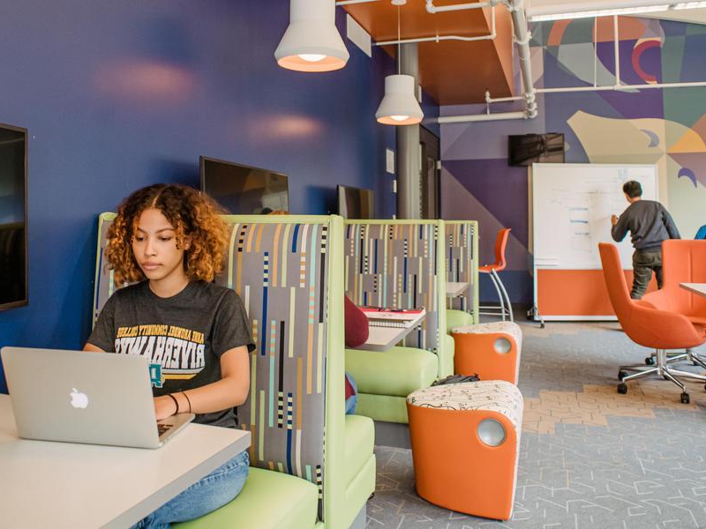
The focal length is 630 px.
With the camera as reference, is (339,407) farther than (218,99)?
No

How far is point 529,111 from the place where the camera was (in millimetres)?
8643

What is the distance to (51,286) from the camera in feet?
7.31

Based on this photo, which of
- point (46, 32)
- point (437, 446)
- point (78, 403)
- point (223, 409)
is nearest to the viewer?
point (78, 403)

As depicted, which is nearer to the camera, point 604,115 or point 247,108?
point 247,108

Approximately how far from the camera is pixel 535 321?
8.24 meters

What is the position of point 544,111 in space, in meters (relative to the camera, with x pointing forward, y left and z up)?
(9.02, -2.69, 2.15)

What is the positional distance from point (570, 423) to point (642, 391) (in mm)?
1117

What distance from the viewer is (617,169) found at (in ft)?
27.2

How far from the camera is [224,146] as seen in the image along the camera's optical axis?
3499 millimetres

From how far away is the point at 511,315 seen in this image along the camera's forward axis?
25.6 ft

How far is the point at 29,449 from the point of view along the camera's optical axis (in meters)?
1.22

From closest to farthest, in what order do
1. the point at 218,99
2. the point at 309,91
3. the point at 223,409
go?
the point at 223,409, the point at 218,99, the point at 309,91

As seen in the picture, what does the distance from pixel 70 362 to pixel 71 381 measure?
39 mm

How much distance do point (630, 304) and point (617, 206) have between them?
4220 millimetres

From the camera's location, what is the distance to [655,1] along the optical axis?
5038 mm

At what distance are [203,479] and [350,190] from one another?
3.93 meters

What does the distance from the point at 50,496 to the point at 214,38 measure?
9.44 feet

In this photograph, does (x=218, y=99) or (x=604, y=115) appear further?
(x=604, y=115)

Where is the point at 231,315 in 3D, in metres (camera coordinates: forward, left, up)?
(1.67, 0.32, -0.13)

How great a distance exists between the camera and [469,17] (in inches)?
199

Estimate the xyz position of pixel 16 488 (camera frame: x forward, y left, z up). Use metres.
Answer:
(1.03, 0.56, -0.37)

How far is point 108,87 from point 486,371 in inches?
109
